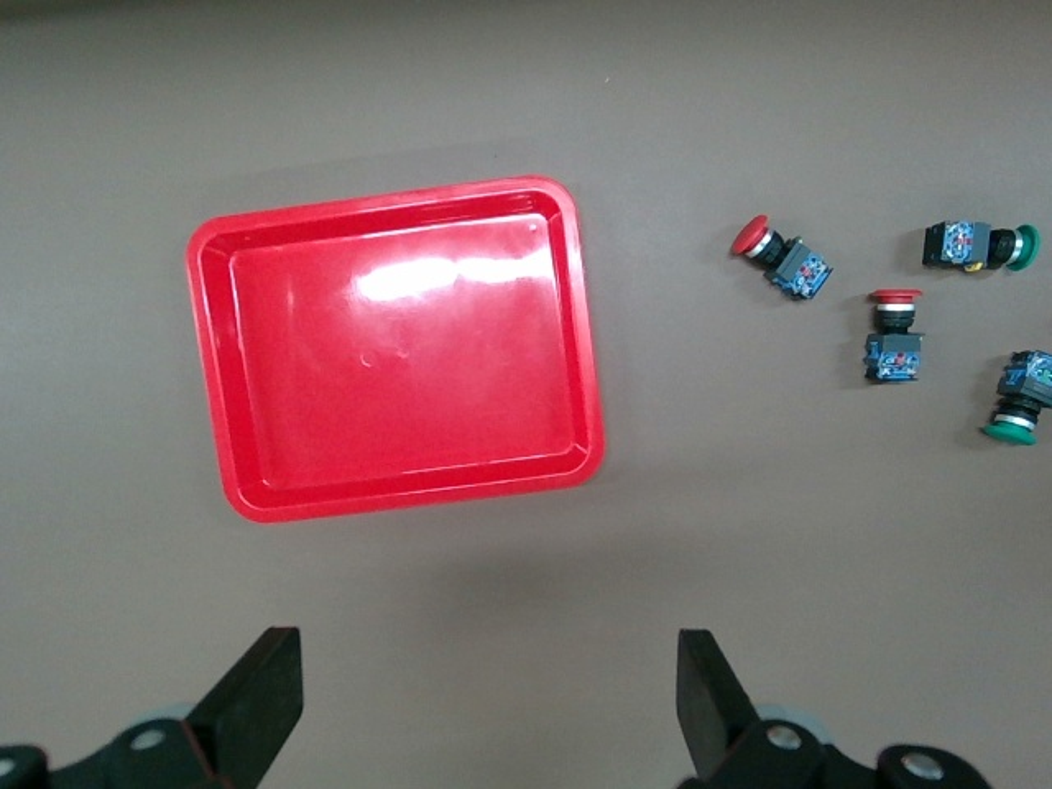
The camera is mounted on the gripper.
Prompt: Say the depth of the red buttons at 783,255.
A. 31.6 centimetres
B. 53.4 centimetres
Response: B

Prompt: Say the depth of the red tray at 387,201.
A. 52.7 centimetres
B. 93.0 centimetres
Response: A

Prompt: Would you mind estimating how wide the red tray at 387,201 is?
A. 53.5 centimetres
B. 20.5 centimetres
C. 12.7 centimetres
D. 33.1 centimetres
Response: D

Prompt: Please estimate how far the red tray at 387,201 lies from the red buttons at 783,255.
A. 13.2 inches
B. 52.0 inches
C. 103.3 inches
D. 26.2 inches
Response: A

